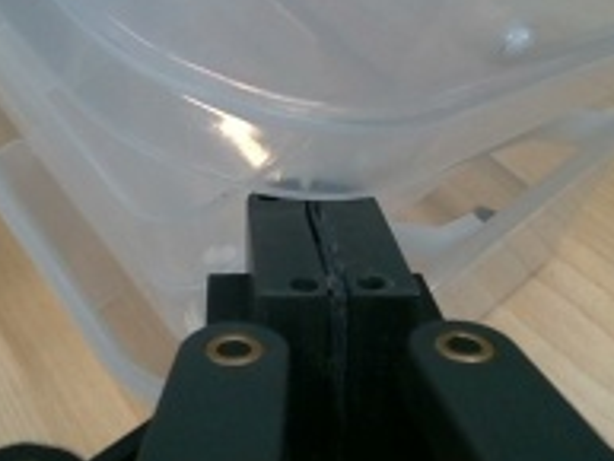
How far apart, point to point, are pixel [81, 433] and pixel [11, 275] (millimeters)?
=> 73 millimeters
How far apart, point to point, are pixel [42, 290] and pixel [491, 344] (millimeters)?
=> 230 millimeters
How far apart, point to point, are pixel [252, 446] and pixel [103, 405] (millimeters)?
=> 204 millimeters
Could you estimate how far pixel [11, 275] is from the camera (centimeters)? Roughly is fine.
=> 27 centimeters
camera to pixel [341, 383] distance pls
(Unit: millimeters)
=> 81 millimeters
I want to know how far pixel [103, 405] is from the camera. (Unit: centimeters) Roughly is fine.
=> 24 centimeters
